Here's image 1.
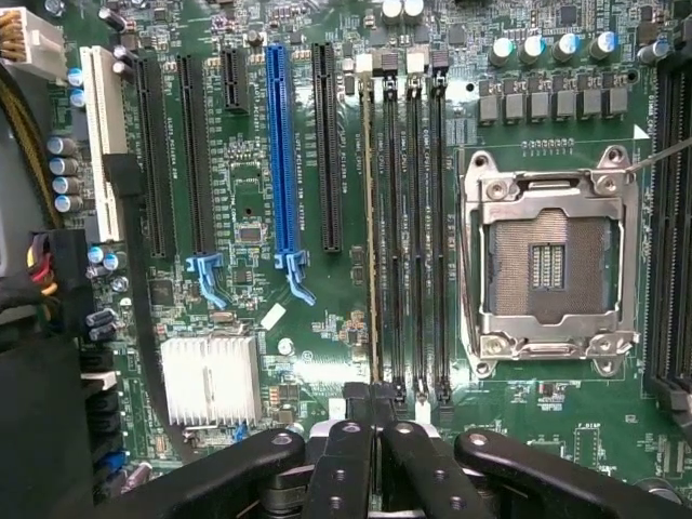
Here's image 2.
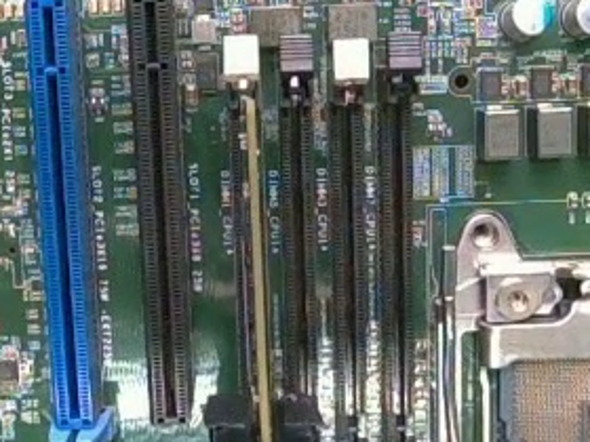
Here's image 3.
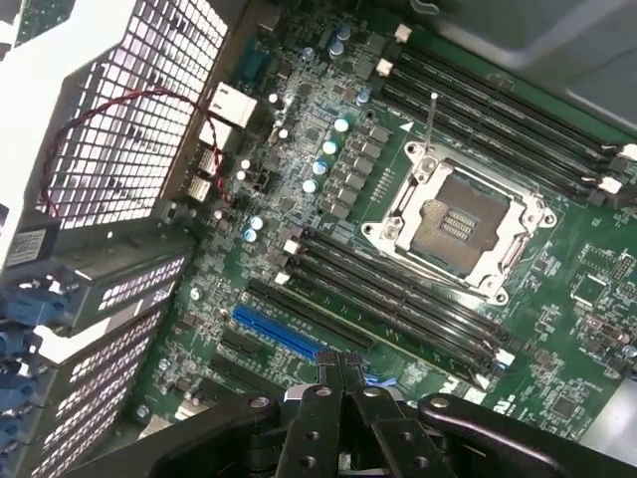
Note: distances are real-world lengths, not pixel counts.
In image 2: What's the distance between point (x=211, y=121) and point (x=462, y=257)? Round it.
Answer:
Roughly 0.06 m.
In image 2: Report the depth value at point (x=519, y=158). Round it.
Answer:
That's 0.18 m.
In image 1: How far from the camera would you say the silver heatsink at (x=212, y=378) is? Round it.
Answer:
Roughly 0.20 m.
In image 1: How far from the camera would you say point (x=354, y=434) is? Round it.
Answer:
0.10 m or so.
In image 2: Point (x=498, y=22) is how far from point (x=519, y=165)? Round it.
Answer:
About 0.03 m, straight-line.
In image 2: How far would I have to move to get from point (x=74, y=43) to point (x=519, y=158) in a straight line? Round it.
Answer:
I'd say 0.10 m.
